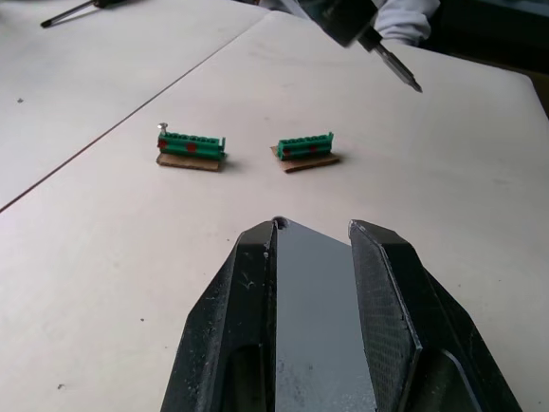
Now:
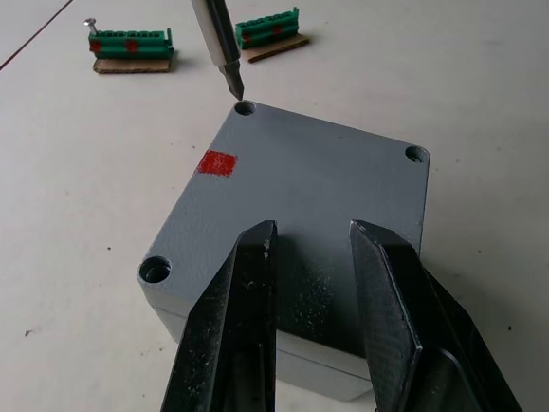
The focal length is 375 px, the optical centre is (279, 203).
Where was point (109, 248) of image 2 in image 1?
[142, 319]
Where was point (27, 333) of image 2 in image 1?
[59, 387]
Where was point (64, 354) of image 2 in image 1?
out of view
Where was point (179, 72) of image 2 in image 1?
[226, 172]
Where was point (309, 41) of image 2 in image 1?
[340, 160]
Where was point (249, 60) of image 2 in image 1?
[286, 170]
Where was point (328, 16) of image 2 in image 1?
[358, 141]
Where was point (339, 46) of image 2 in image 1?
[366, 168]
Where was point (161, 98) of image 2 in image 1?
[208, 193]
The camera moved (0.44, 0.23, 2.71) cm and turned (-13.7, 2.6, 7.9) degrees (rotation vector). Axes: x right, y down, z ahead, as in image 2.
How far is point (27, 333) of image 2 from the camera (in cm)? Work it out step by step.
Match in image 1: (59, 387)
Lens distortion: small
Without the rotation = (59, 387) rotated by (13.7, -2.6, -7.9) degrees = (77, 316)
Shift in x = 77 − 27 = 50 px
Pixels from centre = 77 − 279 = -202 px
Depth = (focal length × move right − pixels from centre × move ahead) ÷ shift = (375 × 0.44 − (-202) × 2.71) ÷ 50 = (165 − (-547.42)) ÷ 50 = 712.42 ÷ 50 = 14.2 cm
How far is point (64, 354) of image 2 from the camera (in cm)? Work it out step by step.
Match in image 1: out of view, so can't triangulate
Depth by eye ≈ 13.8 cm
